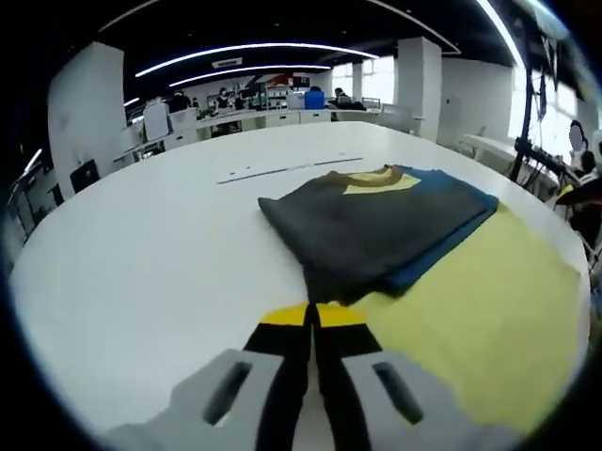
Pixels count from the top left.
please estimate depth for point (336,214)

Roughly 21.5 centimeters.

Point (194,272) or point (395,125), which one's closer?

Point (194,272).

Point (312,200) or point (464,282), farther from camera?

Point (312,200).

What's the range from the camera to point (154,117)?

Roughly 138.2 centimeters.

